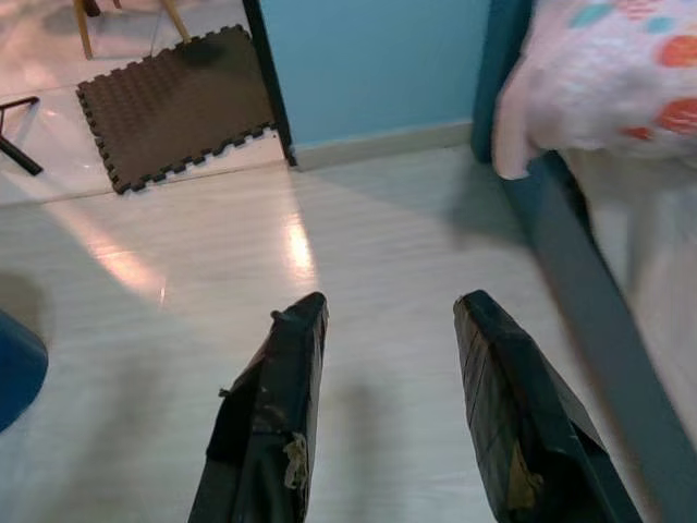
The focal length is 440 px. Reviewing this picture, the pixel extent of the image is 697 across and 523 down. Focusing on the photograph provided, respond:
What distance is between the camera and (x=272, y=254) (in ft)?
3.118

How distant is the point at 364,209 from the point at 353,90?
0.253 metres

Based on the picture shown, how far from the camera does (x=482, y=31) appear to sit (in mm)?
879

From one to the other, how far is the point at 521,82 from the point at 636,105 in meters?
0.111

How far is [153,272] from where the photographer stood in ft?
3.105

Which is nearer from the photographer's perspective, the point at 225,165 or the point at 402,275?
the point at 402,275

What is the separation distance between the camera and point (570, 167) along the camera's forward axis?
695 millimetres

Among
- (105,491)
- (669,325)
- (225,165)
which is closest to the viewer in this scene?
(669,325)

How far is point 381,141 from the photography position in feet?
3.447

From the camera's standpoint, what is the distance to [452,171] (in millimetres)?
1052

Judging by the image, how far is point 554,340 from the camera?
0.804 meters

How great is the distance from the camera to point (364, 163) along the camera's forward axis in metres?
1.090

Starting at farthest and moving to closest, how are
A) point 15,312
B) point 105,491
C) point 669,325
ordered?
point 15,312, point 105,491, point 669,325

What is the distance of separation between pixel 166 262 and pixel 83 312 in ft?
0.616

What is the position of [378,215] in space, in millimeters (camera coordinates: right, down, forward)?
(57, -91, 990)

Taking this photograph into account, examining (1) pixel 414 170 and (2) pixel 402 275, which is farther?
(1) pixel 414 170

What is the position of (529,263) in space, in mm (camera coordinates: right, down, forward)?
(352, 13, 890)

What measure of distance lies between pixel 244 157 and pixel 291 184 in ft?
0.552

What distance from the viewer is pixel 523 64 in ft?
1.538

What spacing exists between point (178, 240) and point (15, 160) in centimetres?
54.6

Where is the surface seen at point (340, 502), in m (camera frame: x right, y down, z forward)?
(-0.019, 0.375, 0.677)

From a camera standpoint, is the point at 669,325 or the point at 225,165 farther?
the point at 225,165

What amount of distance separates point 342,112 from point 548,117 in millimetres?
604
